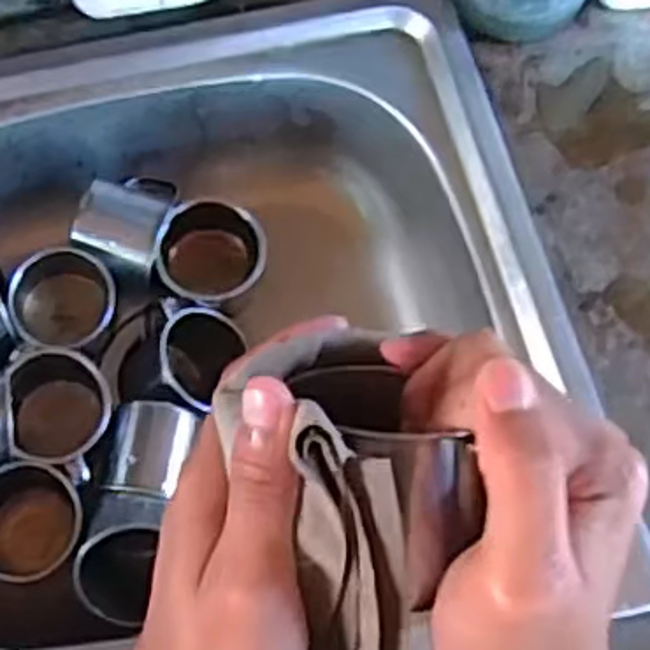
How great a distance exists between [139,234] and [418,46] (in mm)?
221

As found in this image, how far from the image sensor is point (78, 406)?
0.663 m

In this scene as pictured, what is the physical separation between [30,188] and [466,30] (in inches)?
12.45

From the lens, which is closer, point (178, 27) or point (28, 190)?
point (178, 27)

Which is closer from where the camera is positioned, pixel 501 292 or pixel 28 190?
pixel 501 292

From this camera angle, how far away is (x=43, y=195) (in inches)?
27.22

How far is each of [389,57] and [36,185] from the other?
0.260m

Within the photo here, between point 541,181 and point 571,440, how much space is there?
349 millimetres

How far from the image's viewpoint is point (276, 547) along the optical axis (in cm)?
30.1

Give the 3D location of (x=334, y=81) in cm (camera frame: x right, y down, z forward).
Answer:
(0.6, -15.8, 63.4)

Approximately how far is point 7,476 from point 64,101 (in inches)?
9.73

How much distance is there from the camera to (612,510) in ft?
0.990

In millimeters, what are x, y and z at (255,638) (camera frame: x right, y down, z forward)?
(-21, 93, 302)

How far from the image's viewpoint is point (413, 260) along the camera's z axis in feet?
2.235

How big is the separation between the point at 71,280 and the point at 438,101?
276 mm

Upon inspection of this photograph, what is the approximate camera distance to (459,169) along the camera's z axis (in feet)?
2.029

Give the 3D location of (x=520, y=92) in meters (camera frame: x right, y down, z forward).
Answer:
(0.123, -0.149, 0.638)

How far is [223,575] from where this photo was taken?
0.301m

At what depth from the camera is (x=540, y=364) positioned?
1.913 feet

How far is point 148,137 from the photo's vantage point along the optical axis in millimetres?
669
